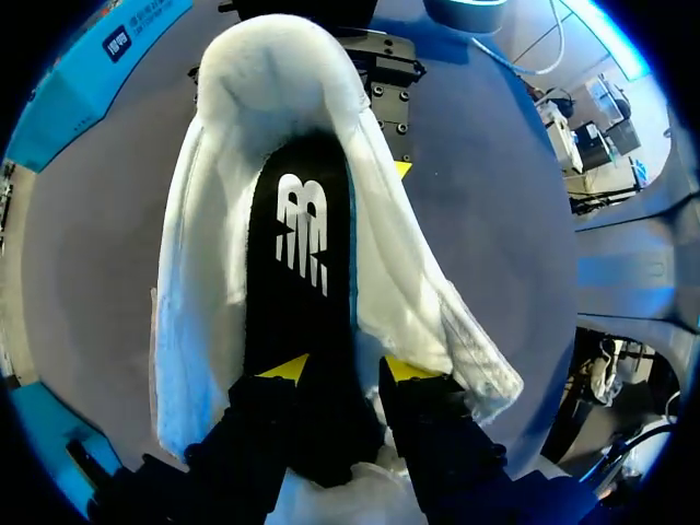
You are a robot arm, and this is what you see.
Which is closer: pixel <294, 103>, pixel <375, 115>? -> pixel <294, 103>
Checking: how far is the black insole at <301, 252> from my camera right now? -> 4.3 inches
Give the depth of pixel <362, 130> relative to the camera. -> 2.6 inches
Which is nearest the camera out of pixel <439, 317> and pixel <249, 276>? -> pixel <439, 317>
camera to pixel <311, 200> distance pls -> 4.3 inches
